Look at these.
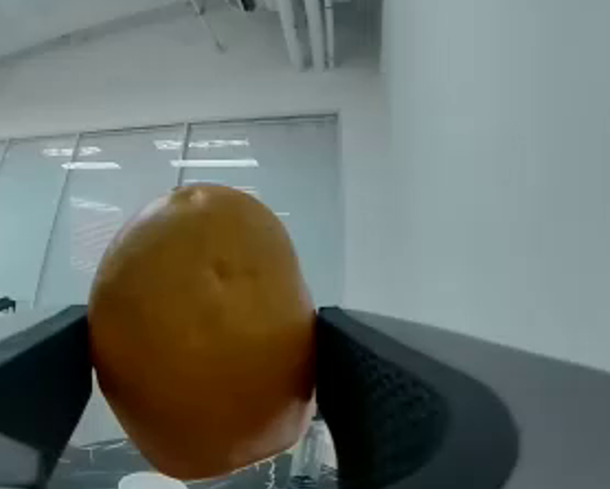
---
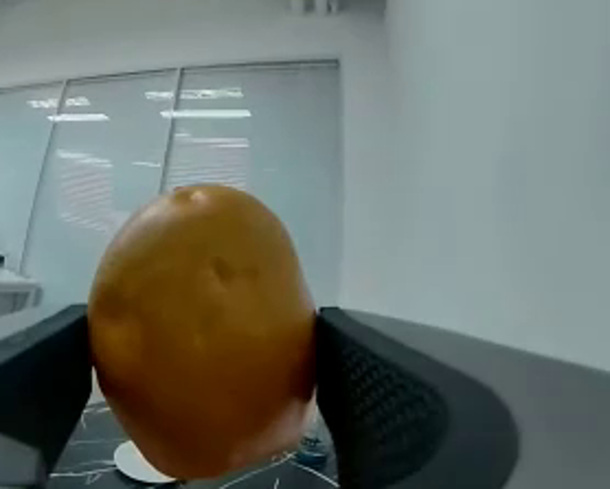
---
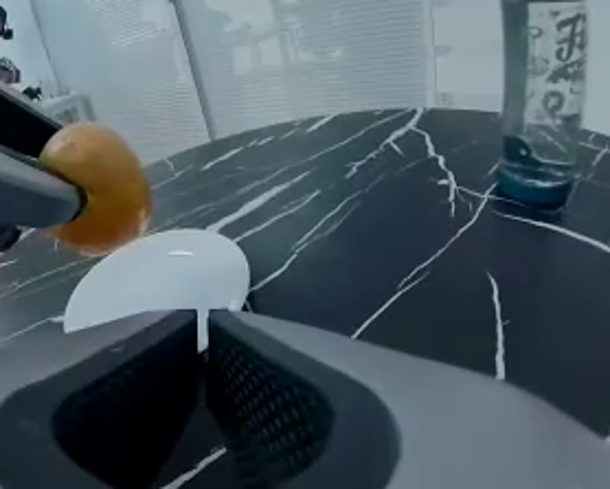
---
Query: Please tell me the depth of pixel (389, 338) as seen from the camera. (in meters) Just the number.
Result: 0.22
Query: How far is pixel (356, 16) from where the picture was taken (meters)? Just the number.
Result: 1.04
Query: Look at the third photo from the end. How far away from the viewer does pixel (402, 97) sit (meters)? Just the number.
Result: 1.41
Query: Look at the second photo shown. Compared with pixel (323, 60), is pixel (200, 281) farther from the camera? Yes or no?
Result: No.
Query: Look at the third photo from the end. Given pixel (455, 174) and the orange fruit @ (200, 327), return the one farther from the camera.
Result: pixel (455, 174)
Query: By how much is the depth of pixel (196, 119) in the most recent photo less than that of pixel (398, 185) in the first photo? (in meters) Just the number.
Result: 0.23
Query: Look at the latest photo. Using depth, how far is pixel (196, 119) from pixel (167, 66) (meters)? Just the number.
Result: 0.30
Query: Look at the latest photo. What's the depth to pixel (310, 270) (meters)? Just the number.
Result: 0.27
